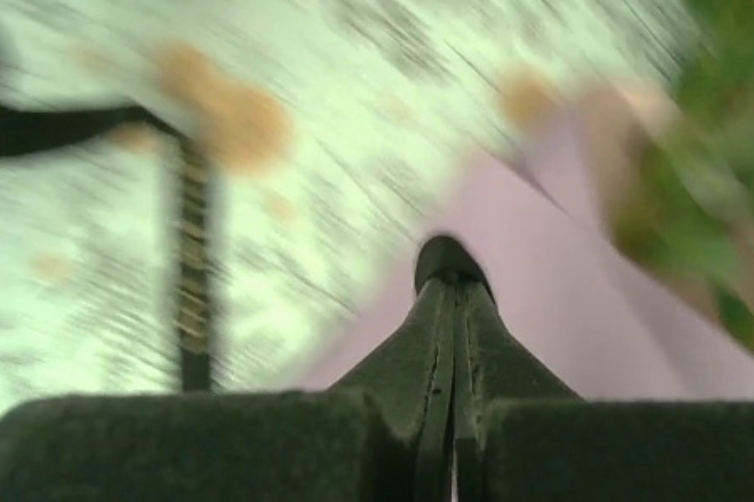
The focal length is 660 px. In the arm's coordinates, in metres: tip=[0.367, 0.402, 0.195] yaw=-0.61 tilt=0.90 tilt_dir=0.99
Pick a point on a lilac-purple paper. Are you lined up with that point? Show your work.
Lilac-purple paper: pixel (598, 321)
Going straight down, the gripper lands at: (473, 259)
Error right in the picture ≈ 0.053 m
Error up in the picture ≈ -0.025 m
Picture right, in the arm's axes = (cos(yaw), sin(yaw)) = (cos(-0.61), sin(-0.61)) = (0.820, -0.573)
Picture up, in the arm's axes = (-sin(yaw), cos(yaw)) = (0.573, 0.820)
Move = error right × picture right + error up × picture up = 0.053 × (0.820, -0.573) + (-0.025) × (0.573, 0.820) = (0.029, -0.051) m
Target = tip + move = (0.367, 0.402) + (0.029, -0.051) = (0.396, 0.351) m
Distance to move = √(0.029² + (-0.051)²) = 0.059 m
Lined up (within 0.02 m)? 0.059 ≥ 0.02, so no
